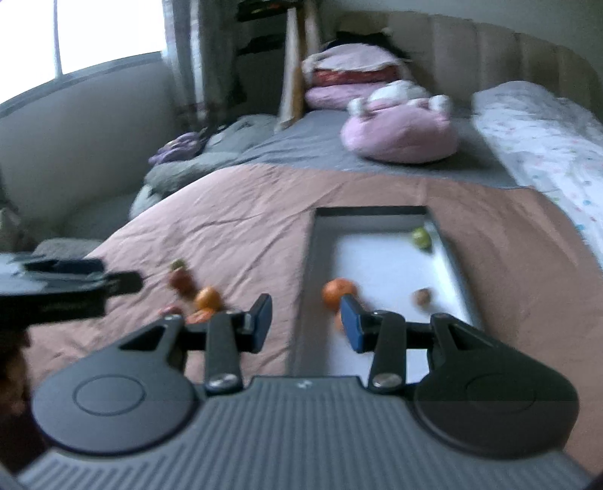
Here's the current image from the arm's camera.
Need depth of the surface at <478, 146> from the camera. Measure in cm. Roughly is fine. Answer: roughly 79 cm
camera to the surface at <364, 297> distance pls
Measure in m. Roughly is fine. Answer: roughly 0.32 m
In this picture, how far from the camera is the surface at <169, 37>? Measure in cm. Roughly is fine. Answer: roughly 116 cm
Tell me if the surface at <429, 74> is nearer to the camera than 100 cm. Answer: no
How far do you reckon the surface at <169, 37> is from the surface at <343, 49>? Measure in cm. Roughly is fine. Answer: roughly 99 cm
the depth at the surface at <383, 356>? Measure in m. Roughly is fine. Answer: roughly 0.07 m
